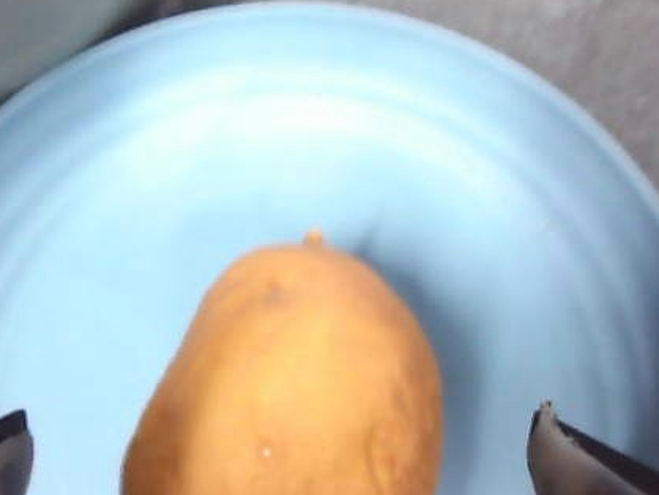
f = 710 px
Relative to the camera, the potato at (x=287, y=453) sits at a depth of 120 millimeters.
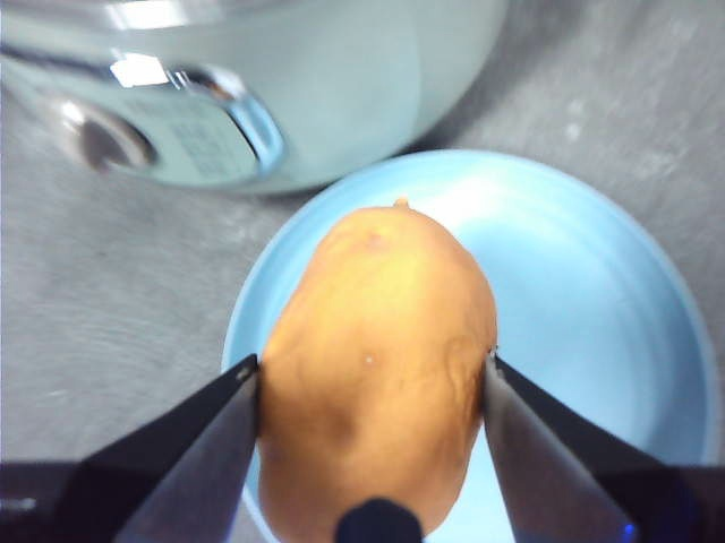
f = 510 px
Relative to the camera, the plate at (x=589, y=307) sits at a depth of 237 millimeters.
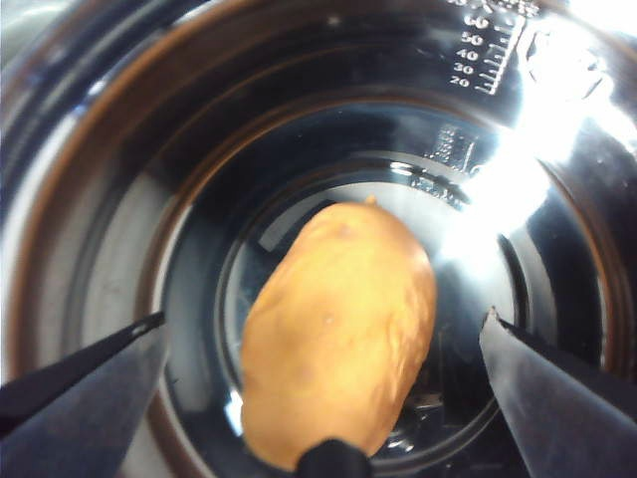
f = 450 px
Relative to the camera, the potato at (x=338, y=329) sits at a depth of 133 millimeters.
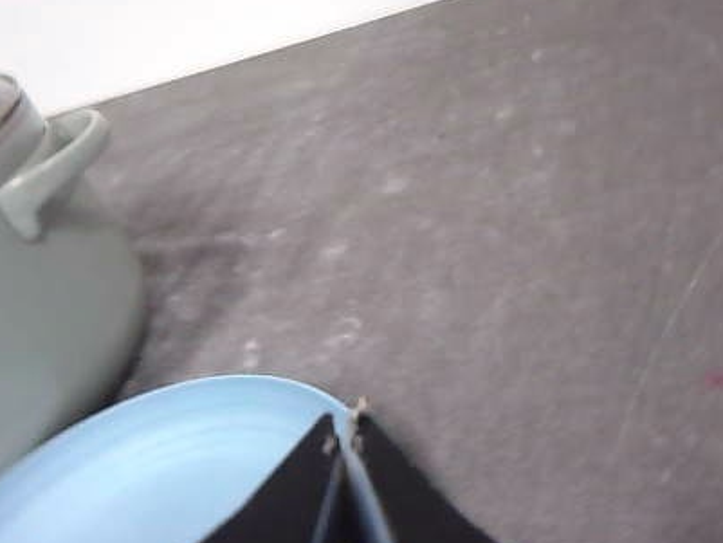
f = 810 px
Relative to the camera, the surface at (x=446, y=300) sits at a depth of 367 millimeters.
